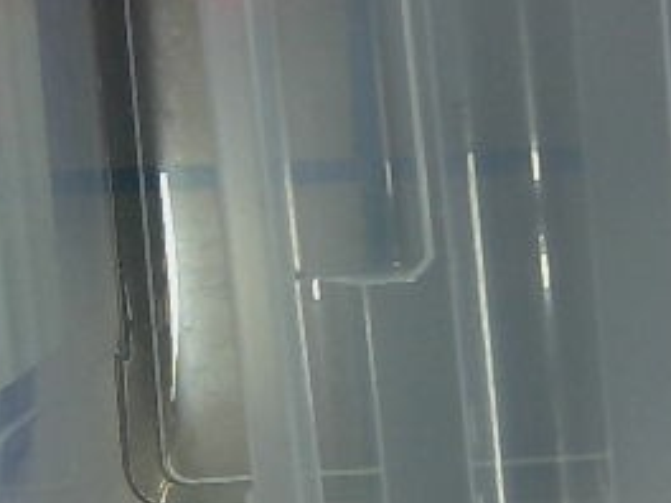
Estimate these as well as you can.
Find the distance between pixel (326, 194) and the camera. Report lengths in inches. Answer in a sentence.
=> Looking through the camera, pixel (326, 194) is about 18.7 in away.
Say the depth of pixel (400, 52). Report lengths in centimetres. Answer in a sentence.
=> In this image, the depth of pixel (400, 52) is roughly 46.7 cm.
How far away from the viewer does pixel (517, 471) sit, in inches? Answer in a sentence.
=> The depth of pixel (517, 471) is 19.4 in.
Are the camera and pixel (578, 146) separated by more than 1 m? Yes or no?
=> no
